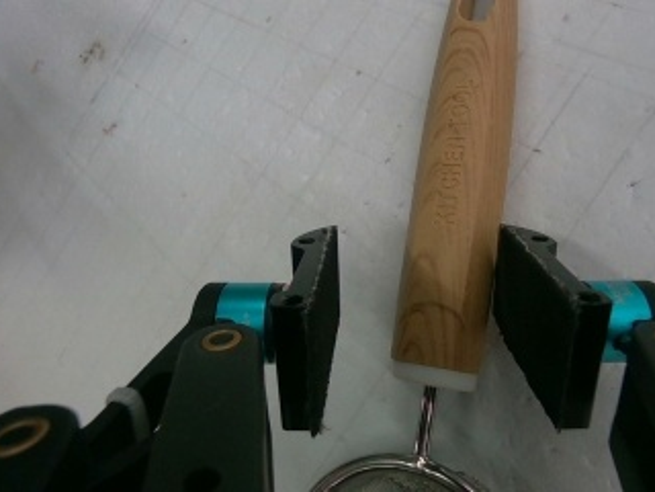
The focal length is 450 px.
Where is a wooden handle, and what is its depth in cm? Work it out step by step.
Position in the image: (449, 261)
Opposite edges: (415, 185), (503, 197)
Apparent span = sqrt((503 - 415)^2 + (197 - 185)^2) = 89 px
Actual span ≈ 2.2 cm
Depth = focal length * actual span / apparent span = 450 * 2.2 / 89 = 11.1 cm
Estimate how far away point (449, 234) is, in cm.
10.3
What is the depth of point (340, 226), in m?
0.139
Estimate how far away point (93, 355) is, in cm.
17.5
